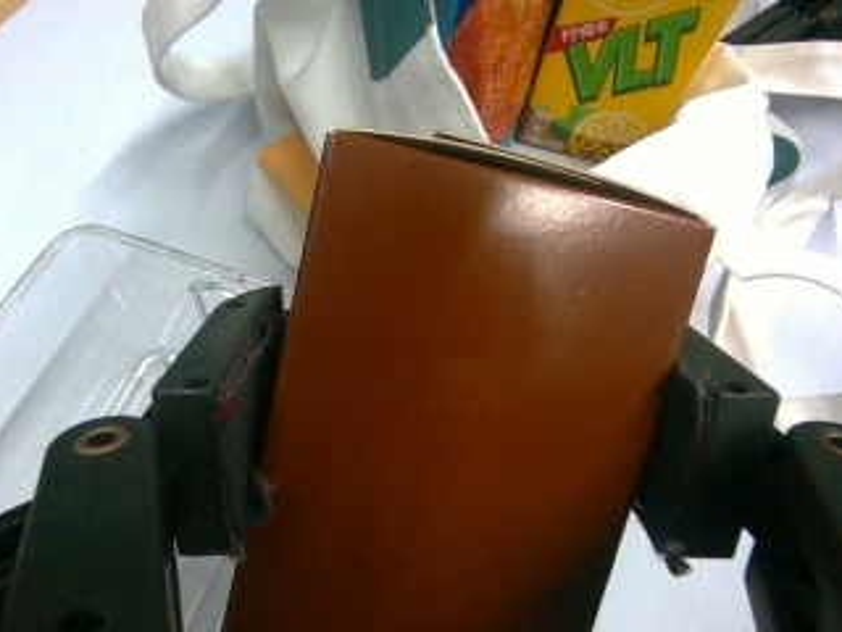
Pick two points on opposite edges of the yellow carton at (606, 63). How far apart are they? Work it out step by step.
Actual size ~ 6.2 cm
Opposite edges: (549, 44), (683, 90)
Size in pixels = sqrt((683 - 549)**2 + (90 - 44)**2) = 142 px
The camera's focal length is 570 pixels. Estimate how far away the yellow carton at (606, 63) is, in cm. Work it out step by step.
Depth = focal length * actual size / size in pixels = 570 * 6.2 / 142 = 24.9 cm
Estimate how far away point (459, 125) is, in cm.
14.2
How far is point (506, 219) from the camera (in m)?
0.073
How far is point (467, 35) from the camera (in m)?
0.193
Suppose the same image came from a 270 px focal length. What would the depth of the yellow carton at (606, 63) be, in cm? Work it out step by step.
Depth = focal length * actual size / size in pixels = 270 * 6.2 / 142 = 11.8 cm
